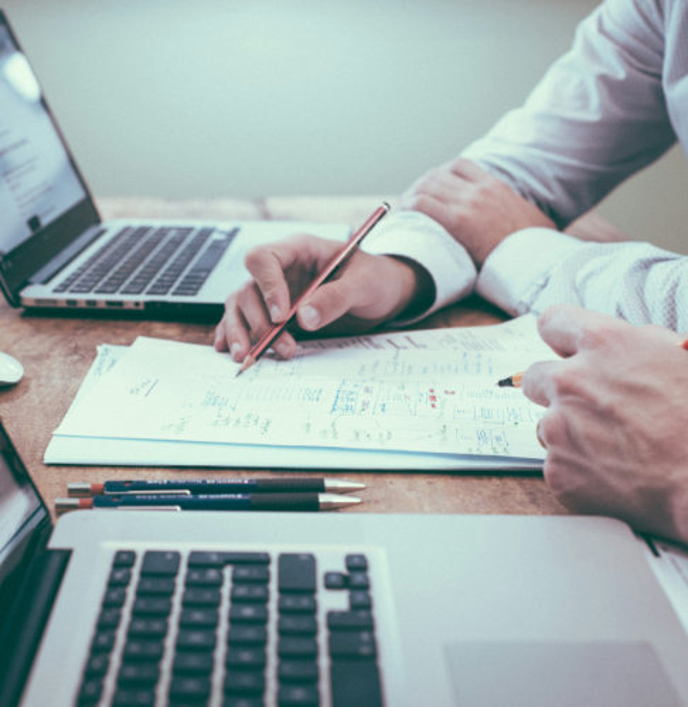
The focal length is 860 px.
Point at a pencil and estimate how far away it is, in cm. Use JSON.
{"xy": [313, 287], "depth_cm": 50.2}
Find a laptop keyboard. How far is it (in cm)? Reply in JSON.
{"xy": [150, 262], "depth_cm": 60.3}
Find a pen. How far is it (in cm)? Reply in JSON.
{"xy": [211, 502], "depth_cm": 38.7}
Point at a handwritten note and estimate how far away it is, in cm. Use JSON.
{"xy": [327, 395], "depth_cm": 45.9}
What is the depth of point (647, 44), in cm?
65.3
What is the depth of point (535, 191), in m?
0.677
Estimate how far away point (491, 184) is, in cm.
65.8
